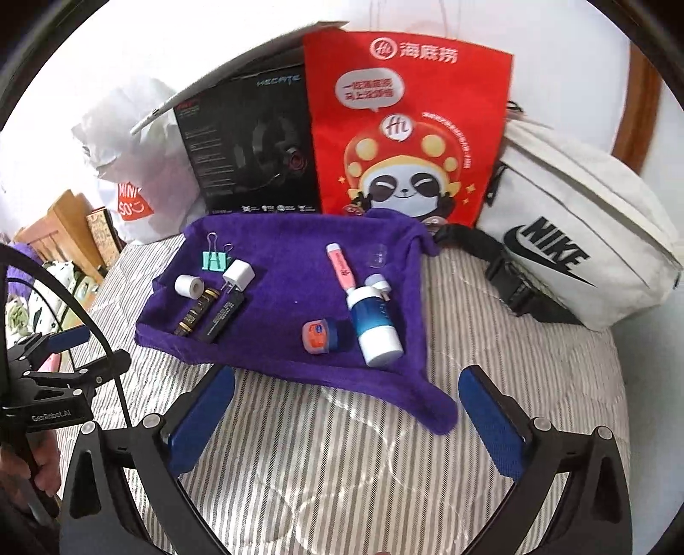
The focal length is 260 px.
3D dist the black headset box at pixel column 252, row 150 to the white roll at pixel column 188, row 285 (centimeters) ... 20.4
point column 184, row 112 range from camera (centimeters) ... 25.5
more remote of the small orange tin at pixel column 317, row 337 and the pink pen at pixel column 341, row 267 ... pink pen
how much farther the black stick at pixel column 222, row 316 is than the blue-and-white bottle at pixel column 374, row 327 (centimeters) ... 4.2
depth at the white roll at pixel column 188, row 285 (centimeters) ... 29.1
